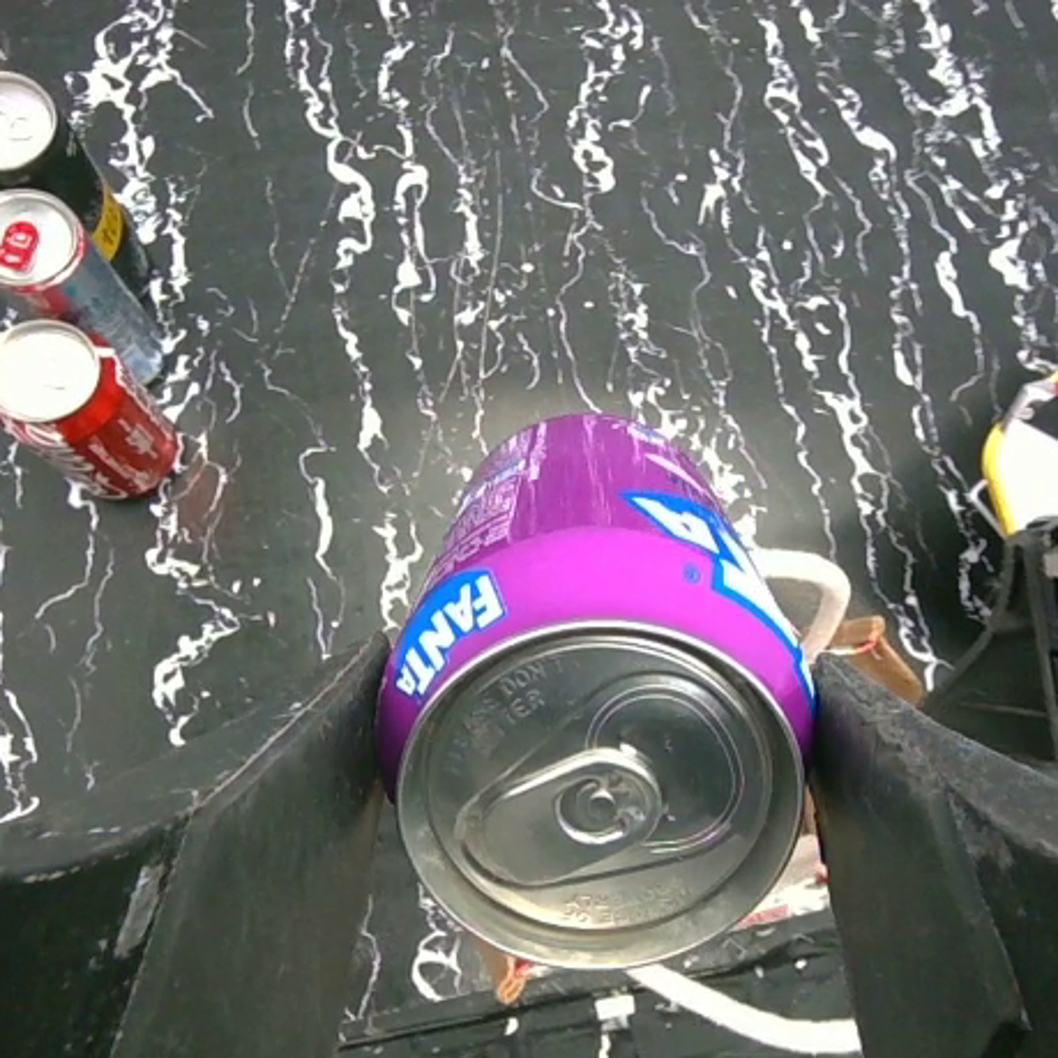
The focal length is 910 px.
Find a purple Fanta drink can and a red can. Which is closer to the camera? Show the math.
Purple Fanta drink can: pixel (593, 715), depth ≈ 11.5 cm
Red can: pixel (56, 386), depth ≈ 43.4 cm
Compare the depths: 11.5 < 43.4
Answer: purple Fanta drink can
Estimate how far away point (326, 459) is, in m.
0.564
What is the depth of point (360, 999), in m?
0.499
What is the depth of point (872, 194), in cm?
67.0
